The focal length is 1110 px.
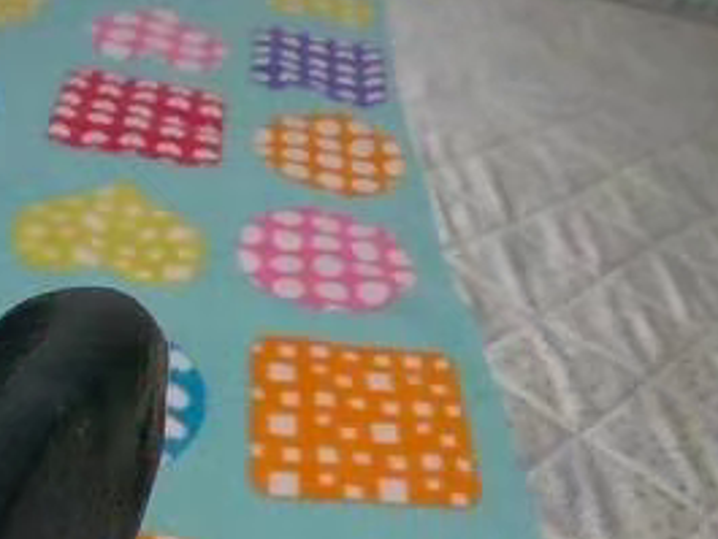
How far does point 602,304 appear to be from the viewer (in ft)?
2.74

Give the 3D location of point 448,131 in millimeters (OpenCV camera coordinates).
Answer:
(85, -128, 1026)

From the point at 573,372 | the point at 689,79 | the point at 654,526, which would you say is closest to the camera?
the point at 654,526

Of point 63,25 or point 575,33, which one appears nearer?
point 63,25

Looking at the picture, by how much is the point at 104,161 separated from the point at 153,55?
0.638 ft

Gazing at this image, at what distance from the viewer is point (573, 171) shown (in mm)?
1016

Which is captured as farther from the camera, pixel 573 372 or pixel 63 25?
pixel 63 25

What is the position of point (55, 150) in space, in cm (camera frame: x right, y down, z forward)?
(-22.2, -8.8, 83.8)

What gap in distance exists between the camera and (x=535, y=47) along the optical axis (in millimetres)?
1272

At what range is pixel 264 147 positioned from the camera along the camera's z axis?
35.91 inches

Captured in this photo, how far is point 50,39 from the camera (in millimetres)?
977

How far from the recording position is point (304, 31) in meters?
1.13

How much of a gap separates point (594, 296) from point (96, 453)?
2.588 ft

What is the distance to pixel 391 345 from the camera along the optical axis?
28.79 inches

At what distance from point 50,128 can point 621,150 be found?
0.55 metres

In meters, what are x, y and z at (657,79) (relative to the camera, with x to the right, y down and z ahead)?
(0.355, -0.225, 1.288)

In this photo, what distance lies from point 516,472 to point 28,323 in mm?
590

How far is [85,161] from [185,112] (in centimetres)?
12.5

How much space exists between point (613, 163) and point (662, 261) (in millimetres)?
170

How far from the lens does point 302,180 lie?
2.902 ft

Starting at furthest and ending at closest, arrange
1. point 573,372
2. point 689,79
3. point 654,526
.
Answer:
point 689,79, point 573,372, point 654,526

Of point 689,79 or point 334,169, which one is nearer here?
point 334,169

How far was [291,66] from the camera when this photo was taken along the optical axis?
105.3 cm
